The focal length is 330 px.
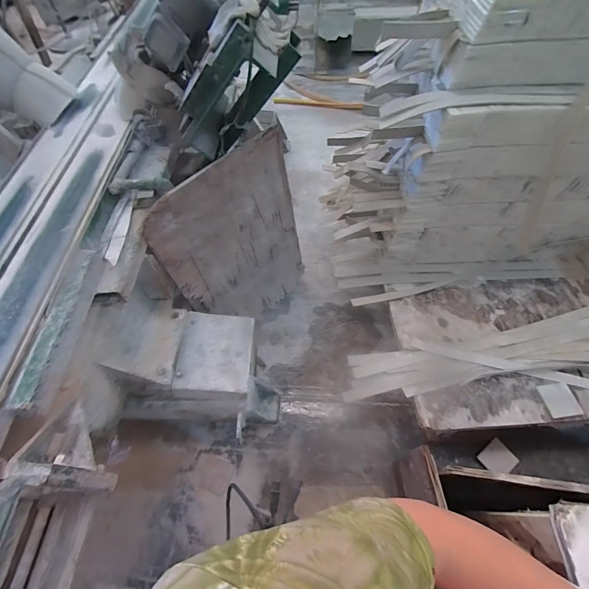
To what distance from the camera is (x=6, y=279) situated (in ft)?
2.526

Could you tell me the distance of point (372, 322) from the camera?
1502mm

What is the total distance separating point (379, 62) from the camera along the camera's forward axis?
1050 millimetres

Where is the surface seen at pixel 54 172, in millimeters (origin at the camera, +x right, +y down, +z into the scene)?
(-715, -364, 978)

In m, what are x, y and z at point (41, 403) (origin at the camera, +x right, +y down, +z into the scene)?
(-0.484, 0.208, 0.628)

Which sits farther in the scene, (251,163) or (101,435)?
(251,163)

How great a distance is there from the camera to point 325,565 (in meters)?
0.190

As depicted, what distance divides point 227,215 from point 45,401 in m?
0.703

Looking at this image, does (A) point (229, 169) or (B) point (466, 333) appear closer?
(A) point (229, 169)

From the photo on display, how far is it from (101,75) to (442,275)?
1.607 meters

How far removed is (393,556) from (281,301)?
4.394ft

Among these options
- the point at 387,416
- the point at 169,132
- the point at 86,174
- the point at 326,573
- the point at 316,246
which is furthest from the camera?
the point at 316,246

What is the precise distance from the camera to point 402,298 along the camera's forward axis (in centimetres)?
127.9

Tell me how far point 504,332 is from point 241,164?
1.069m

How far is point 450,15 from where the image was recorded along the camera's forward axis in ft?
2.984

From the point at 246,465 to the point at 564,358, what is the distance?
1172 mm

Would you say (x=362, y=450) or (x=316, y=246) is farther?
(x=316, y=246)

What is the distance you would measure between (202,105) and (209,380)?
30.08 inches

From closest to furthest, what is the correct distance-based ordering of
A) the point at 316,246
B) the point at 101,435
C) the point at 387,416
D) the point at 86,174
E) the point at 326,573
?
the point at 326,573
the point at 101,435
the point at 86,174
the point at 387,416
the point at 316,246

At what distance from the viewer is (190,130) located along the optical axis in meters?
0.913

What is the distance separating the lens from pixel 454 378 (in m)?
1.048

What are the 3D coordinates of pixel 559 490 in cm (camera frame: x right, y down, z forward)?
(61.8, 45.8, 76.8)

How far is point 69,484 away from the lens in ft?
1.975
